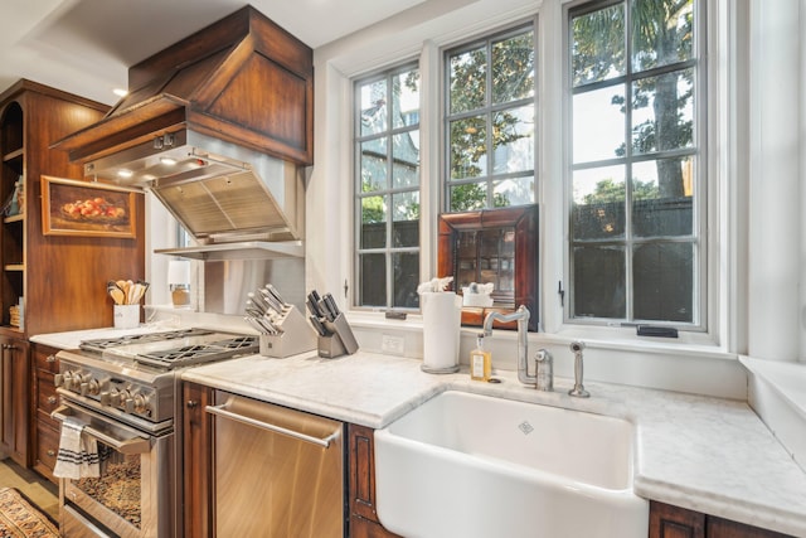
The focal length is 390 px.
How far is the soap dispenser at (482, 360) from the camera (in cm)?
147.1
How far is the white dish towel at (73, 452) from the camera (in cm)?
171.0
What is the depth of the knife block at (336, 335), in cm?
185.3
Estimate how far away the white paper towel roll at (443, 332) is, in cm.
158.9
